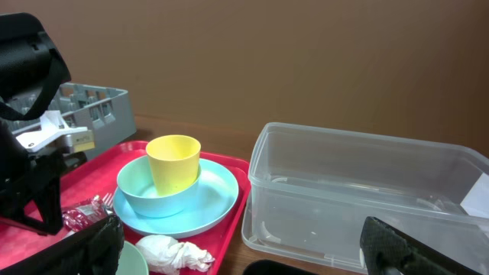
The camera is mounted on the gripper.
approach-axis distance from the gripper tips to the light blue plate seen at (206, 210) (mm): 213
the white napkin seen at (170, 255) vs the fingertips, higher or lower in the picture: lower
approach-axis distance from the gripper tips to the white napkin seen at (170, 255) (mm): 115
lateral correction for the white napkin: left
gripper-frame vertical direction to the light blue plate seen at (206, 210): down
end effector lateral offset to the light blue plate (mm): 54 to the left
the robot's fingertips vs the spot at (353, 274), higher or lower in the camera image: higher
